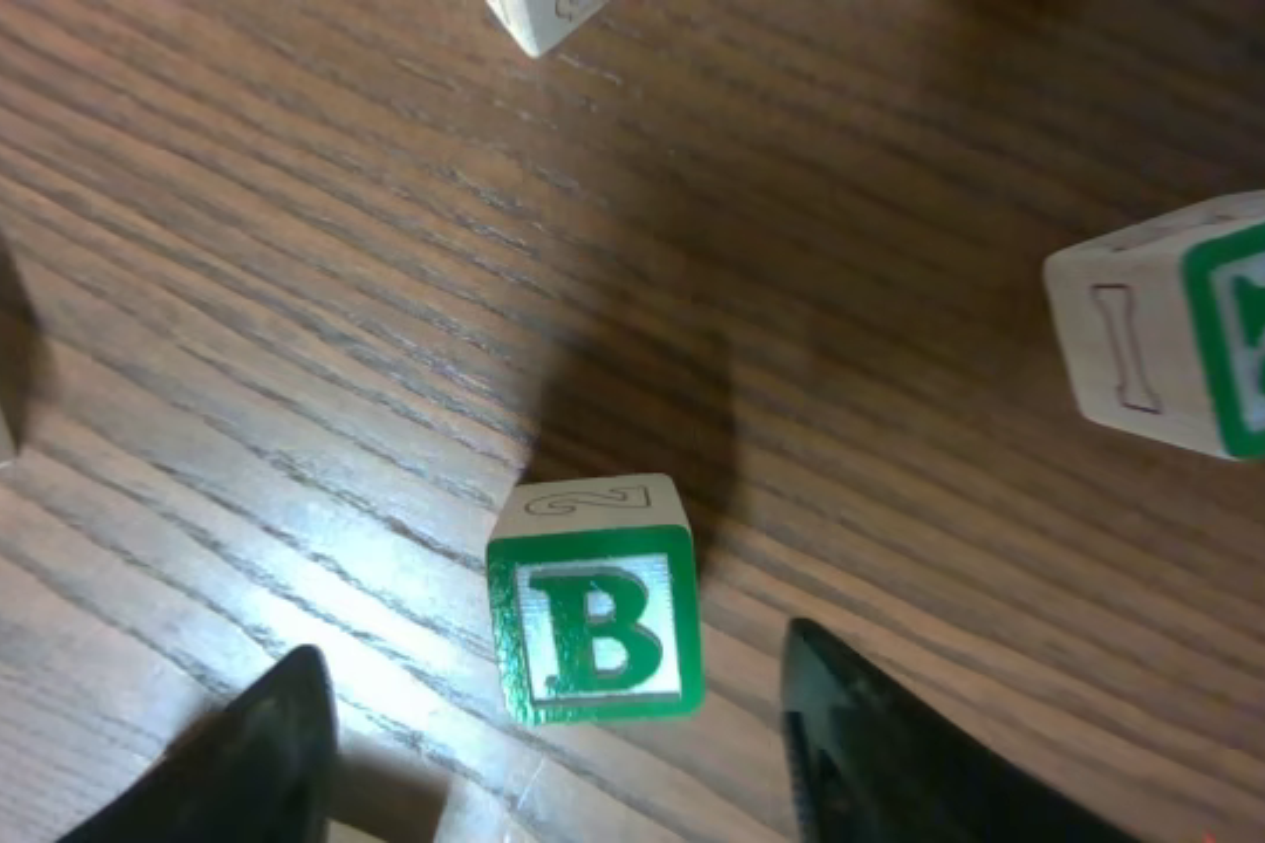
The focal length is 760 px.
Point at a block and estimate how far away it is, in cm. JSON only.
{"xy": [591, 539], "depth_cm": 10.9}
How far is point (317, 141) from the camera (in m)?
0.13
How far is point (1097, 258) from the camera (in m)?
0.11
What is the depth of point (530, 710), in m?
0.11
